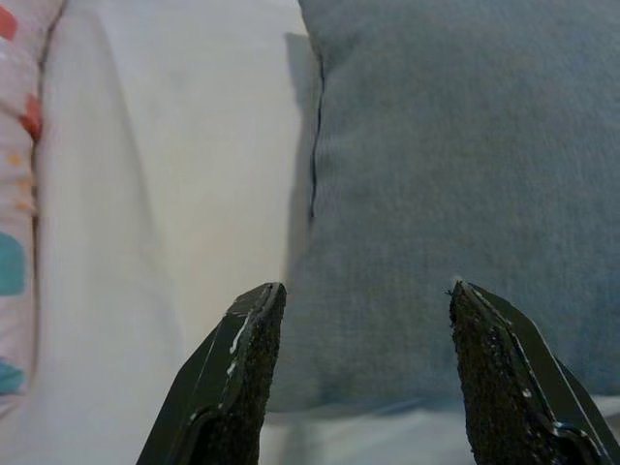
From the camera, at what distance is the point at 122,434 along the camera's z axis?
24.1cm

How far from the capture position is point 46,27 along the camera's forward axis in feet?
1.519

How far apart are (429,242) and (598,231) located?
0.072 metres

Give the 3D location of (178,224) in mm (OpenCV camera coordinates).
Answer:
(-108, -8, 324)

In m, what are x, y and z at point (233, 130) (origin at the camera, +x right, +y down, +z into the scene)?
(-0.075, -0.100, 0.385)

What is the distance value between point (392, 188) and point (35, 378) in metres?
0.260

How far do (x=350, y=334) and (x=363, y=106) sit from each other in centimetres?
14.3

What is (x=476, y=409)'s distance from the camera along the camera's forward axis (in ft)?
0.301

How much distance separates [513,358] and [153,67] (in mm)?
486

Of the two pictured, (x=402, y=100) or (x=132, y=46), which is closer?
(x=402, y=100)

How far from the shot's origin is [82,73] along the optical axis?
1.492 feet

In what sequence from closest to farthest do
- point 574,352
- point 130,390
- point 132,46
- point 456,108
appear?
point 574,352 < point 456,108 < point 130,390 < point 132,46

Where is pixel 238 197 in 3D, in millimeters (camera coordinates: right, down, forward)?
(-62, -31, 336)

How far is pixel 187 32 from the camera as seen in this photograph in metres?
0.495

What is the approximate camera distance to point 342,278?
7.81 inches

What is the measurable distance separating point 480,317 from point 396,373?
0.322 feet

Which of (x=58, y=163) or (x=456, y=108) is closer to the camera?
(x=456, y=108)

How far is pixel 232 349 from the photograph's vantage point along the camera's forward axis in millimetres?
81

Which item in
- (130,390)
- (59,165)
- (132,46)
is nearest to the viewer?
(130,390)

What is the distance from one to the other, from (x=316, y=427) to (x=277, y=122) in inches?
10.66

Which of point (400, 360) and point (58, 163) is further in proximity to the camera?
point (58, 163)

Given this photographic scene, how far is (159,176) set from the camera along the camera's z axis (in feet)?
1.167

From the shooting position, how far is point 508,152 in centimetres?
19.7
